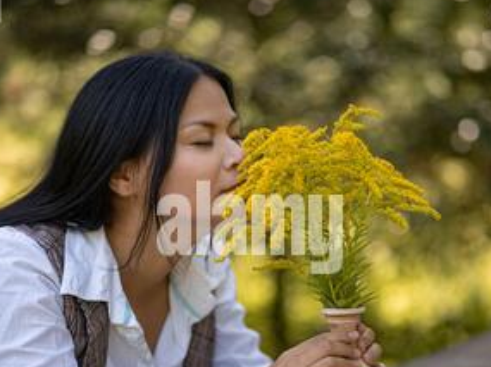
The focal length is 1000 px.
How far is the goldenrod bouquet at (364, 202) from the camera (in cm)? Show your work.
Edge pixels: (254, 128), (364, 306)
Physical size ~ 30.0 cm
Size in the image = sqrt((364 - 254)**2 + (306 - 128)**2) = 209 px
Distance = focal length * physical size / size in the image = 1000 * 30.0 / 209 = 143.5 cm
